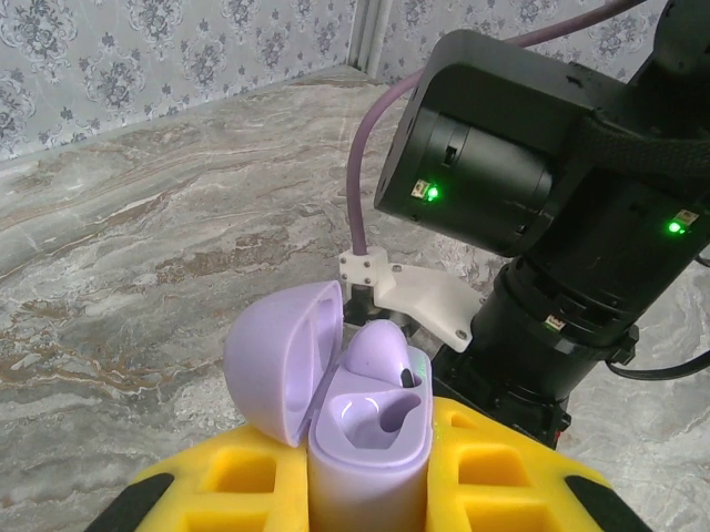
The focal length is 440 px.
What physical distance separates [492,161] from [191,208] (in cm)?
33.1

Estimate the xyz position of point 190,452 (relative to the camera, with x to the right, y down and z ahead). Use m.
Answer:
(-0.026, 0.030, 0.069)

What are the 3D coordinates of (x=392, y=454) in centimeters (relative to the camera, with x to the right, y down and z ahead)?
(0.6, 2.9, 6.6)

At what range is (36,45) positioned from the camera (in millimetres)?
398

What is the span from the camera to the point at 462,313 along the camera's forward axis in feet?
0.687

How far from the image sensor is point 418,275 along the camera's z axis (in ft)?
0.736

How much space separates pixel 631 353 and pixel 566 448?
173mm

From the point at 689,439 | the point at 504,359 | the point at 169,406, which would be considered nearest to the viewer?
the point at 504,359

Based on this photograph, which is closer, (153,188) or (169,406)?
(169,406)

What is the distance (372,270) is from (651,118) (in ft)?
0.410

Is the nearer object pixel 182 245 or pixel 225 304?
pixel 225 304

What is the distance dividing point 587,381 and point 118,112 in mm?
552

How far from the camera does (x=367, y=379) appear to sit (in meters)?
0.085

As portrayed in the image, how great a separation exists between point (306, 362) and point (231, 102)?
55.8cm

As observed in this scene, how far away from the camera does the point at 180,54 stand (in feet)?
1.686

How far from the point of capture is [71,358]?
288 mm

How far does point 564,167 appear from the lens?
0.142 m

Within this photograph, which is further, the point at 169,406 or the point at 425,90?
the point at 169,406

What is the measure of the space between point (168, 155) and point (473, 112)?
40.0cm

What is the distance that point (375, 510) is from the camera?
0.217ft

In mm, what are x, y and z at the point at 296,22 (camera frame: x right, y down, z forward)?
(-81, -354, 628)

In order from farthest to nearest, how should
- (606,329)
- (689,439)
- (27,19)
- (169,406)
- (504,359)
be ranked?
(27,19) > (689,439) > (169,406) > (504,359) > (606,329)

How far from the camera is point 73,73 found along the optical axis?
0.434m
